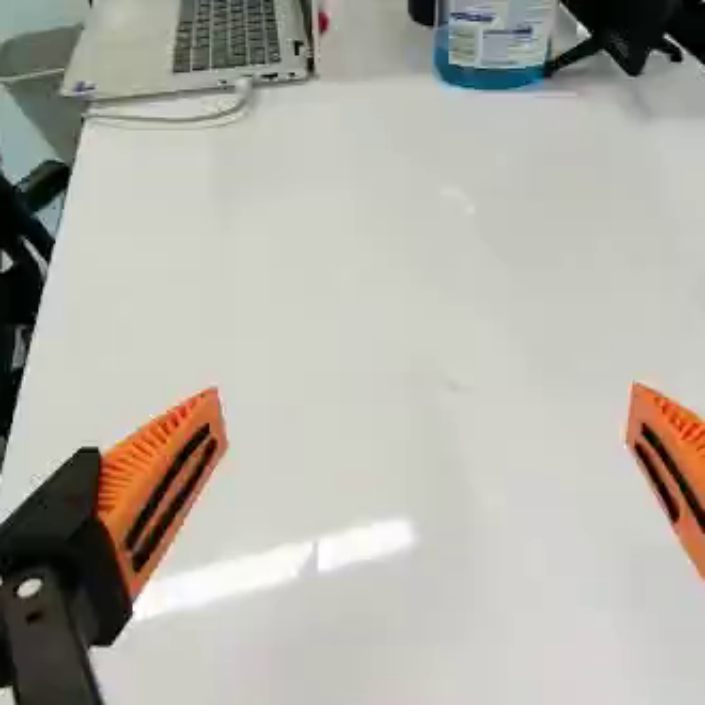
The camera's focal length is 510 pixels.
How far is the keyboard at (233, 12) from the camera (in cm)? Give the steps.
Real span ~ 10.0 cm
Edge pixels: (179, 18), (275, 8)
Apparent span = sqrt((275 - 179)**2 + (18 - 8)**2) = 97 px
Depth = focal length * real span / apparent span = 510 * 10.0 / 97 = 52.6 cm
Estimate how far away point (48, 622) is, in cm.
9.7
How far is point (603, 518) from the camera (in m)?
0.246
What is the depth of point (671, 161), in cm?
42.4
